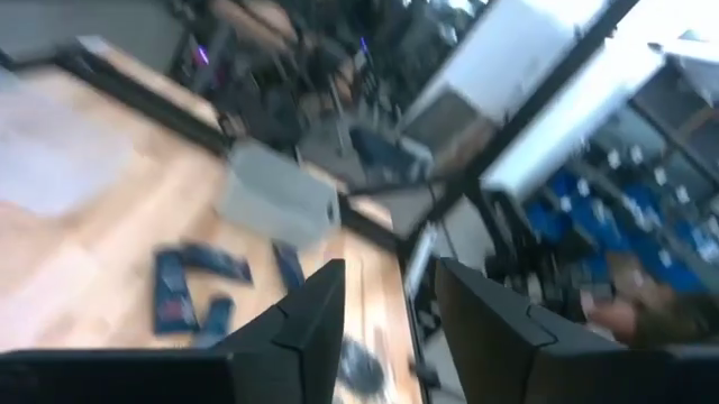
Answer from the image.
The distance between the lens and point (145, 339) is 14.3 in.
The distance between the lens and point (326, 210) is 26.6 in.
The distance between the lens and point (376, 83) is 102.7 in.
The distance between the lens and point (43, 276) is 13.9 in.
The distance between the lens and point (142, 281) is 16.1 in.
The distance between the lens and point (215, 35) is 72.2 in.
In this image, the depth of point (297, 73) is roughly 21.0 in.
